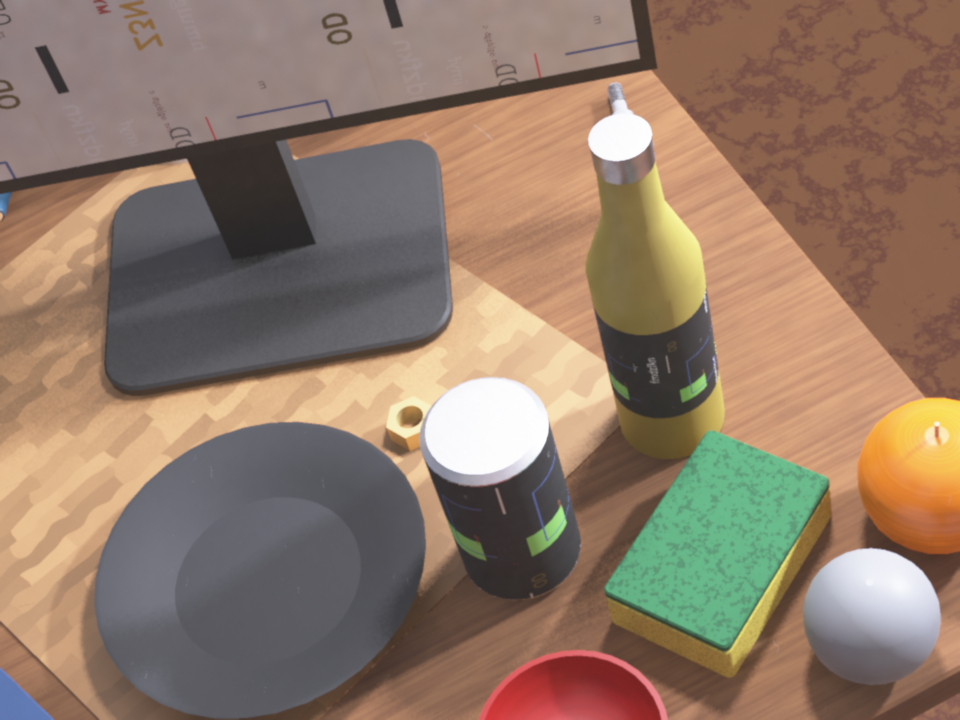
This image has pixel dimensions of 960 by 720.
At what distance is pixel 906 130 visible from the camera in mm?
2288

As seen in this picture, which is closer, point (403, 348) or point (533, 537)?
point (533, 537)

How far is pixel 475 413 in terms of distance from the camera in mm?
956

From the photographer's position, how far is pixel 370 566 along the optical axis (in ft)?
3.45

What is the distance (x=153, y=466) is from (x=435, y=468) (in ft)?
0.83

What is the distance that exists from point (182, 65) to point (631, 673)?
1.366 feet

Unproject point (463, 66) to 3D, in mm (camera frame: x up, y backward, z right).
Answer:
(167, -1077, -9)

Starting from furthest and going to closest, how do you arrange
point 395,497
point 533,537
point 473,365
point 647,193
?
point 473,365, point 395,497, point 533,537, point 647,193

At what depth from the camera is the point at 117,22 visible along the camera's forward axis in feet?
3.39

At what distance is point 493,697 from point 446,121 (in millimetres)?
442

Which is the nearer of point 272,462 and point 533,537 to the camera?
point 533,537

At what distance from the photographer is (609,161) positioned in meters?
0.90

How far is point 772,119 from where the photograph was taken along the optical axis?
2.34m

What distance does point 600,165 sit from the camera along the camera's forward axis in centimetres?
90.2

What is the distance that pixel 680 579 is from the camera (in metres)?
0.98

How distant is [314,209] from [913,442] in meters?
0.44

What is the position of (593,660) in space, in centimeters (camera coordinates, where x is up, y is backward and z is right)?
(-15.4, -97.2, 5.8)
